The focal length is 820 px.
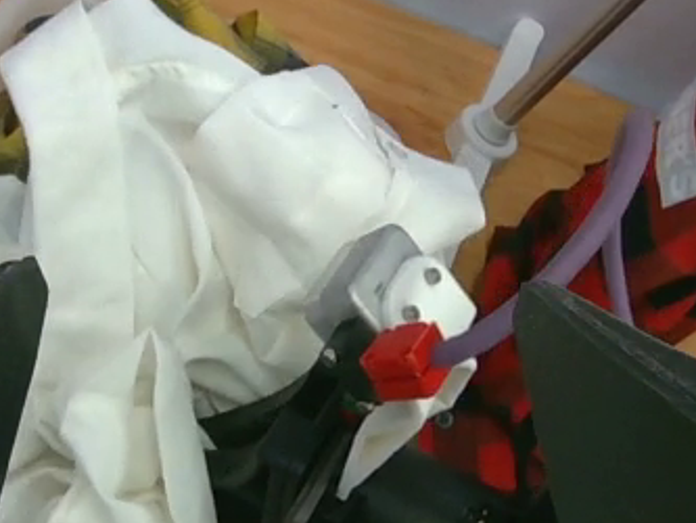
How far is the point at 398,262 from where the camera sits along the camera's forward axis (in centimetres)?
26.3

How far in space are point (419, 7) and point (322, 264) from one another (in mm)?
545

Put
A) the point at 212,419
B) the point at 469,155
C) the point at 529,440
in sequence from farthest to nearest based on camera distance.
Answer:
the point at 469,155
the point at 529,440
the point at 212,419

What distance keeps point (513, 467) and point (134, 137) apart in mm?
354

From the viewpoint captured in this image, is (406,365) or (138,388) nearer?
(406,365)

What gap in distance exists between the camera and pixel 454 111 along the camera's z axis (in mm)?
732

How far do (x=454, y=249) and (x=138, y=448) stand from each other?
0.529 feet

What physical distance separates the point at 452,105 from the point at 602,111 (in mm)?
189

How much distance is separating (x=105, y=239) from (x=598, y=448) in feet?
0.743

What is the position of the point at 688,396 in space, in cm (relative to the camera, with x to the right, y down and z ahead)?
(3.8, 1.5, 9.5)

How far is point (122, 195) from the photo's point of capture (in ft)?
1.006

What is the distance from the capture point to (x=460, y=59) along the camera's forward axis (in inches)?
30.56

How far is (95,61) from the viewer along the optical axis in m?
0.310

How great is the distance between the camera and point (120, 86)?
0.314 metres

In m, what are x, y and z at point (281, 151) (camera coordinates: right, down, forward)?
(-0.027, -0.044, 0.325)

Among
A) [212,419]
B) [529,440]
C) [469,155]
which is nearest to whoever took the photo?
[212,419]

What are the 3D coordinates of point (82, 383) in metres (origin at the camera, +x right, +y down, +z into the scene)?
(-0.097, 0.045, 0.296)

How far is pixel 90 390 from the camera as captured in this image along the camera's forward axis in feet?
0.964

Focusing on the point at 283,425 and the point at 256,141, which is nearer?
the point at 283,425

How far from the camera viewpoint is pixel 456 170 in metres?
0.380

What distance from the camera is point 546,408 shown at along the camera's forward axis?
0.453 feet

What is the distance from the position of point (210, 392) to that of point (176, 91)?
128 millimetres

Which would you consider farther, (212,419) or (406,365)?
(212,419)
